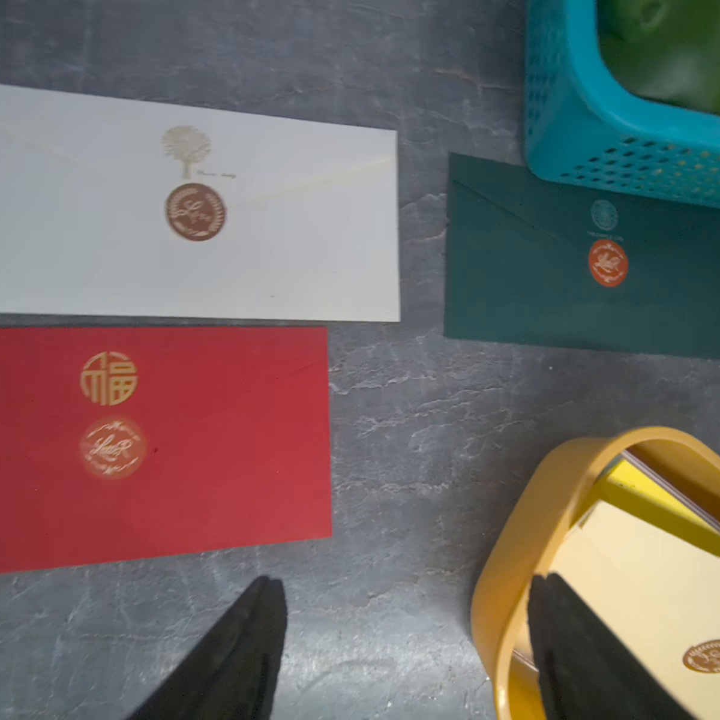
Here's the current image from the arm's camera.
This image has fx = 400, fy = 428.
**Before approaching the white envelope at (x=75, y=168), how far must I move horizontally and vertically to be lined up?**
left: 17.0 centimeters, then up: 7.8 centimeters

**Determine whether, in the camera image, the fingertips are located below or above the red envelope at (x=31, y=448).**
below

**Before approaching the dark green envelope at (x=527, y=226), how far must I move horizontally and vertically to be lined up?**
right: 7.9 centimeters, then up: 4.4 centimeters

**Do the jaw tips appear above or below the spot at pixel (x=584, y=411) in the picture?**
below

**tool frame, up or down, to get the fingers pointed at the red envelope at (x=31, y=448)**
down

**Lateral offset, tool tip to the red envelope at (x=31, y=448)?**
left: 18.2 centimeters

